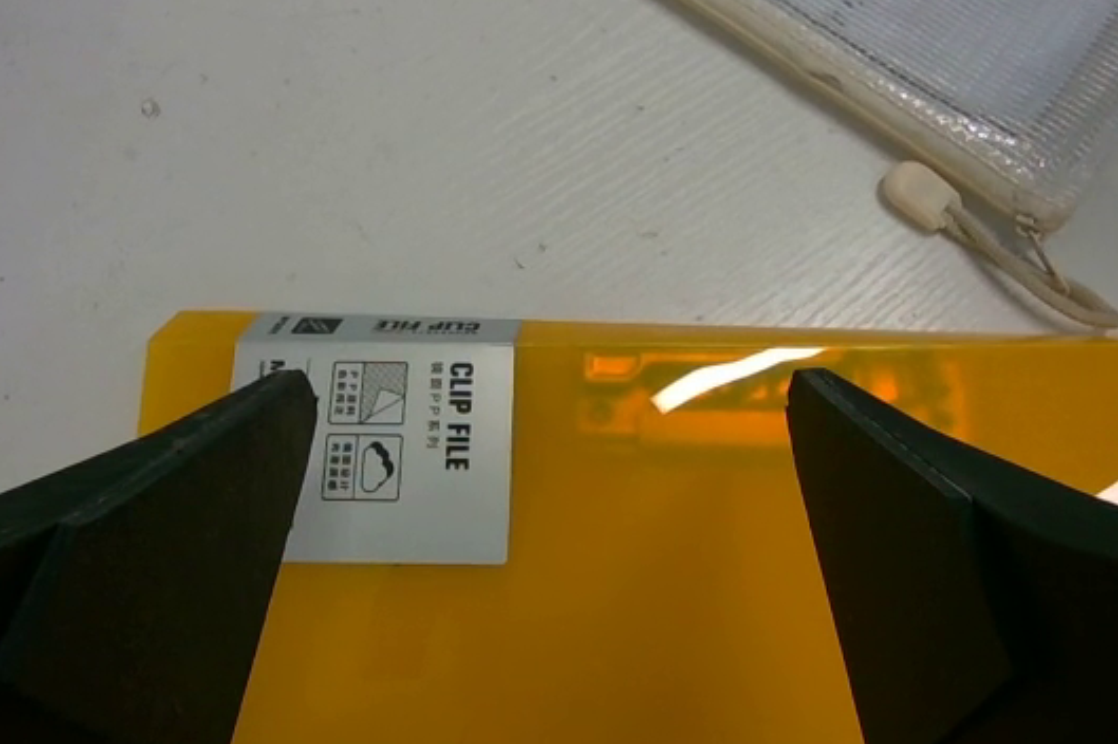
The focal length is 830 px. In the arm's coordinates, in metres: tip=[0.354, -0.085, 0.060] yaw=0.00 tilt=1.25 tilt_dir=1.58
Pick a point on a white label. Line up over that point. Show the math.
White label: pixel (411, 459)
Spot straight below the gripper: (560, 444)
Gap right in the image ≈ -0.036 m
Gap up in the image ≈ -0.004 m
Image right, in the arm's axes = (cos(yaw), sin(yaw)) = (cos(0.00), sin(0.00)) = (1.000, 0.000)
Image up, in the arm's axes = (-sin(yaw), cos(yaw)) = (0.000, 1.000)
Move = gap right · image right + gap up · image up = -0.036 · (1.000, 0.000) + (-0.004) · (0.000, 1.000) = (-0.036, -0.004) m
New position = tip + move = (0.354, -0.085) + (-0.036, -0.004) = (0.318, -0.089) m
Length of the move = √((-0.036)² + (-0.004)²) = 0.036 m
Already lined up (within 0.02 m)? 0.036 ≥ 0.02, so no
